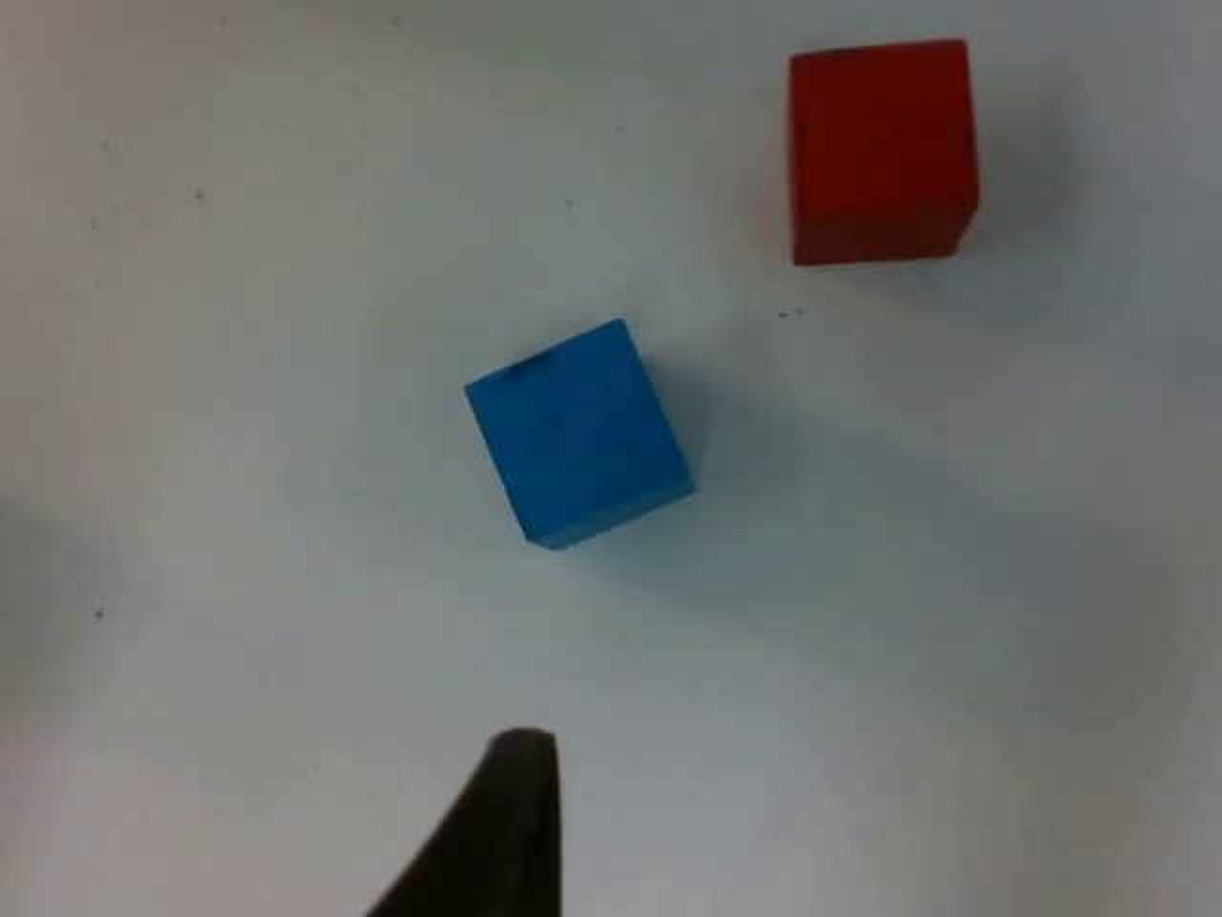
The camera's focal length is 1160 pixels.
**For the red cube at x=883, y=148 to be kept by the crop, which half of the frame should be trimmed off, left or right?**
Left.

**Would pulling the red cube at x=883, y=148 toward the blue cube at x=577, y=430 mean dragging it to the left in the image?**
Yes.

